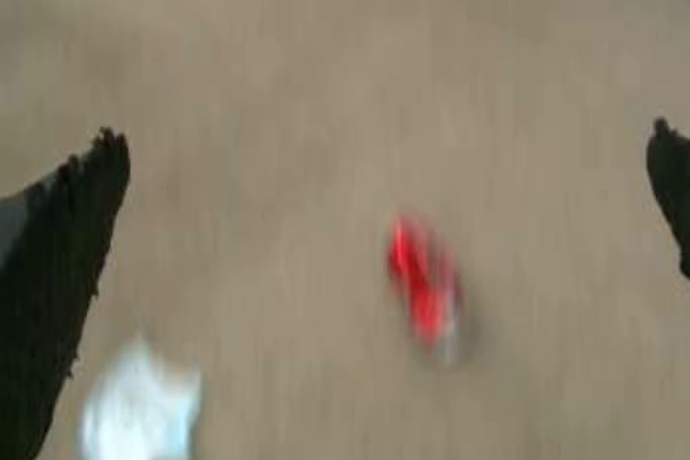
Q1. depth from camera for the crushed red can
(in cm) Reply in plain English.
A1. I'd estimate 70.8 cm.

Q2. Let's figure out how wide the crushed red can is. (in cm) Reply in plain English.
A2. About 6.4 cm across.

